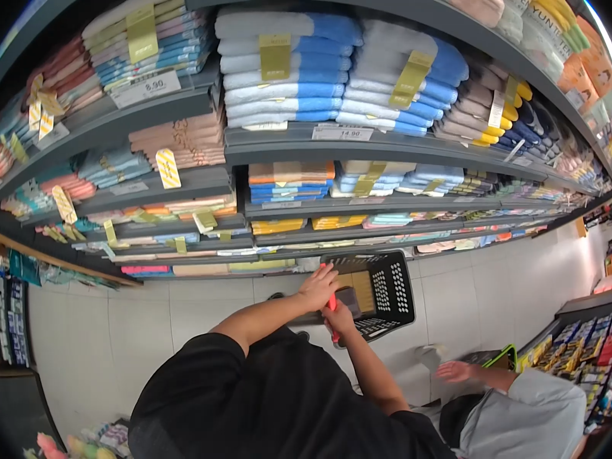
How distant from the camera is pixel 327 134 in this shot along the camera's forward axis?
1.165 ft

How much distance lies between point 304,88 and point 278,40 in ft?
0.32

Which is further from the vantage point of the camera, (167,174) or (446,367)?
(446,367)

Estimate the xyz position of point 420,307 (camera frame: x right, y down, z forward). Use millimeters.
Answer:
(949, 639, 1705)

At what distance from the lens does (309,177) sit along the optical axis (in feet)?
1.73

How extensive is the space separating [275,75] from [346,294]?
4.327 ft

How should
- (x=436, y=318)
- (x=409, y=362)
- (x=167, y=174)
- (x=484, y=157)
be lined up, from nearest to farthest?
(x=167, y=174)
(x=484, y=157)
(x=409, y=362)
(x=436, y=318)

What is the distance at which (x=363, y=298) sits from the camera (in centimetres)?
154.8

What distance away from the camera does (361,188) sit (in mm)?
599

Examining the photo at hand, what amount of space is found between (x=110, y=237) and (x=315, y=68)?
0.77 m

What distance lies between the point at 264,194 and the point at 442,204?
0.59 metres

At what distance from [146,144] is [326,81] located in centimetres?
33.8

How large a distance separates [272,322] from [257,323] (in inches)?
1.93

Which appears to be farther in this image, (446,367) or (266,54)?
(446,367)

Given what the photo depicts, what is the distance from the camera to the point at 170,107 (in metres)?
0.29

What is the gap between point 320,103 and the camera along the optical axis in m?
0.34

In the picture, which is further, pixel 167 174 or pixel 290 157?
pixel 290 157

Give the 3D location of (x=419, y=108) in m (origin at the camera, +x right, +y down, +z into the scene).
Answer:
(0.193, -0.209, 0.330)

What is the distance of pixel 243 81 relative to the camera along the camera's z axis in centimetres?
27.7

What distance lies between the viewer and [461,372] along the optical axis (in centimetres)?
69.8

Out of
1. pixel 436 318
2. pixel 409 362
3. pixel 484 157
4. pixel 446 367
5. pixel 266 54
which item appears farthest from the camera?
pixel 436 318

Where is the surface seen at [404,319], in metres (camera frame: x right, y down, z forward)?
(0.513, 0.470, 1.089)

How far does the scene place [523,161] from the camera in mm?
434
